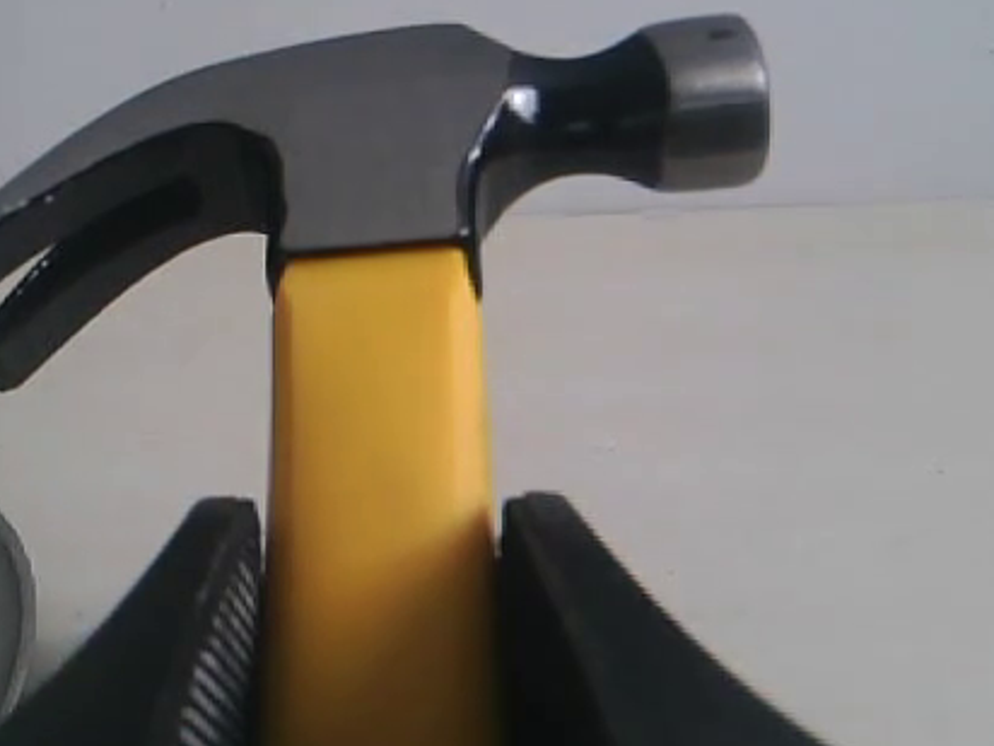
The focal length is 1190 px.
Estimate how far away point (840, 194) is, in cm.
58.3
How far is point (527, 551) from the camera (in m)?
0.102
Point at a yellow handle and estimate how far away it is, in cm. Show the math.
Pixel: (379, 720)
Endpoints: (266, 561), (493, 561)
Size in pixels = 493 − 266 = 227 px
Real size ≈ 1.9 cm
Distance from the camera = focal length × real size ÷ size in pixels = 1190 × 1.9 ÷ 227 = 10.0 cm
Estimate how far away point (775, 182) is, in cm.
58.1
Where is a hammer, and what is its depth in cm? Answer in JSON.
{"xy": [375, 150], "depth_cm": 12.0}
